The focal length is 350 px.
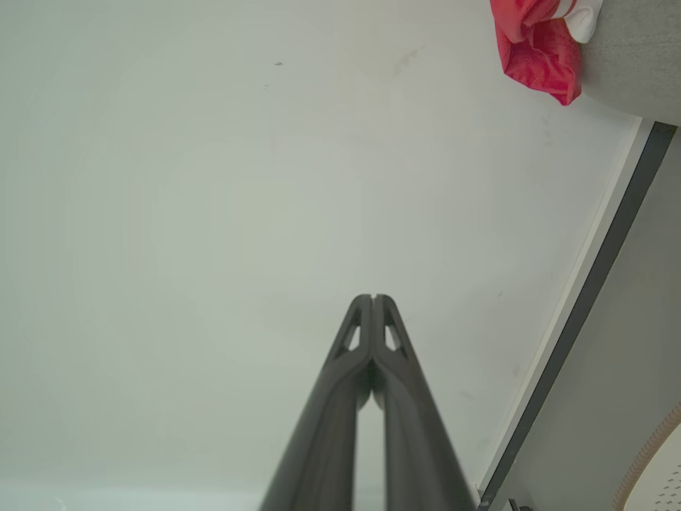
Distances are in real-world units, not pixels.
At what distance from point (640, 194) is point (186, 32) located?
0.71m

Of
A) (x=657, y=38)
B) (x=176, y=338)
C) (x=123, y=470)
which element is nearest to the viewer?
(x=657, y=38)

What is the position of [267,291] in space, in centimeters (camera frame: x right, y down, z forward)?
(-13.1, 6.4, 62.6)

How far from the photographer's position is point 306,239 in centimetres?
58.1

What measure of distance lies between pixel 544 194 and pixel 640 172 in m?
0.16

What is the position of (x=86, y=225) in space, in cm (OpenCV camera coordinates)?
(-40.1, -4.7, 58.0)

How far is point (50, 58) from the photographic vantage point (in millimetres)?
479

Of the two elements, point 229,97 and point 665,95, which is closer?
point 665,95

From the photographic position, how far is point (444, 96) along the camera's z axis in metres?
0.48

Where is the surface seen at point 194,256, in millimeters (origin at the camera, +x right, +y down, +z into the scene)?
(-242, 3, 600)

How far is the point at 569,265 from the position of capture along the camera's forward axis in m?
0.59

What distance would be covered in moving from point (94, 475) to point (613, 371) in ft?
4.02

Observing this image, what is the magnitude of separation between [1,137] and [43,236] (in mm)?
153

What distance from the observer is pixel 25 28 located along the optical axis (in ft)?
1.52

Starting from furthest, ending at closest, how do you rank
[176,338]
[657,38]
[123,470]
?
[123,470]
[176,338]
[657,38]

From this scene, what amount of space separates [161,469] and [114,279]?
21.79 inches

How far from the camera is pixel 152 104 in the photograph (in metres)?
0.50

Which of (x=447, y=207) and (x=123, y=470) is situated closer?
(x=447, y=207)

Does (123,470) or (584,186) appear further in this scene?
(123,470)

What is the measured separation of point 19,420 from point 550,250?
3.864 ft

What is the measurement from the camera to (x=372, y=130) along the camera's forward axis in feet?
1.66

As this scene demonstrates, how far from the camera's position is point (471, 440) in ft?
2.62

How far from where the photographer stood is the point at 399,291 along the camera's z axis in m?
0.62
